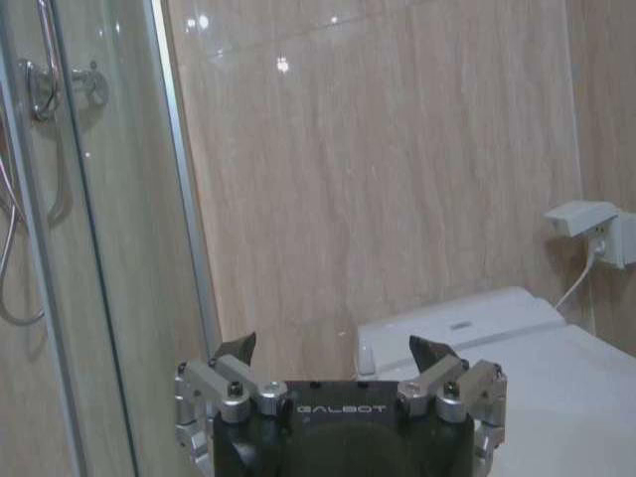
<question>the depth at the lid near (x=582, y=397)? Use cm.</question>
<answer>45 centimetres.</answer>
<question>Tell me the distance between the camera and the spot at pixel (x=478, y=201). Use cm.</question>
<answer>86 centimetres.</answer>
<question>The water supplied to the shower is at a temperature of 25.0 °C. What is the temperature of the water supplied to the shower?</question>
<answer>25.0 °C</answer>
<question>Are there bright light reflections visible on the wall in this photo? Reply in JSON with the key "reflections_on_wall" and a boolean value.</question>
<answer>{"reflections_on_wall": true}</answer>
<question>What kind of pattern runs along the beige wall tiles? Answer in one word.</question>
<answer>Streaks</answer>
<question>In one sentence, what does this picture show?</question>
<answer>A robot gripper is in a bathroom with a glass shower enclosure on the left, a white toilet on the right and beige tiled walls behind.</answer>
